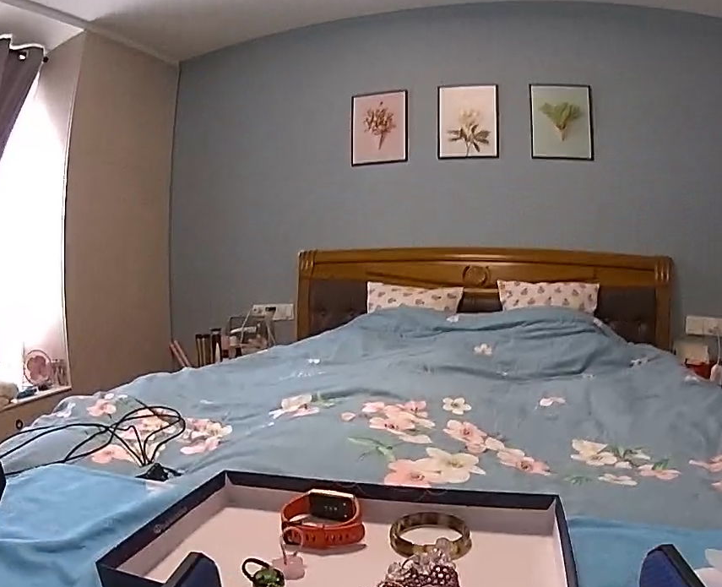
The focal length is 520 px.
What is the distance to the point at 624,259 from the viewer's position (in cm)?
213.7

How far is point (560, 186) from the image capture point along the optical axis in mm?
2308

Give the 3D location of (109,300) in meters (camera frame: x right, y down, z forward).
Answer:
(-1.381, -0.027, 2.626)

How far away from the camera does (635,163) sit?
217.6cm

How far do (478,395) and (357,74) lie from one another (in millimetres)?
2126

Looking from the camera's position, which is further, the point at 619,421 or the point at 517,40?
the point at 517,40

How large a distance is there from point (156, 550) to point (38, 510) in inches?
7.29

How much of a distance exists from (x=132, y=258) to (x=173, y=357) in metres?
0.683

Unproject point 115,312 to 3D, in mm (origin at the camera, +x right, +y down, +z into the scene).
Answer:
(-1365, 40, 2666)

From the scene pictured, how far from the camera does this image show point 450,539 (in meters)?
0.362

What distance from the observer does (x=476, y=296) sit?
91.08 inches

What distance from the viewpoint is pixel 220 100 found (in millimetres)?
2965

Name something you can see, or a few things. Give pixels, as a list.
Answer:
- green ring (260, 573)
- gold bangle (430, 533)
- orange watch (324, 519)

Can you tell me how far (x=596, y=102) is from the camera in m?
2.236

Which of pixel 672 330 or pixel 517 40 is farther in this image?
pixel 517 40

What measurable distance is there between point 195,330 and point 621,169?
2.487 meters

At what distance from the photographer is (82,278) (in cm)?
244.9

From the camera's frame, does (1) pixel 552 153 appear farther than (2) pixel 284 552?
Yes
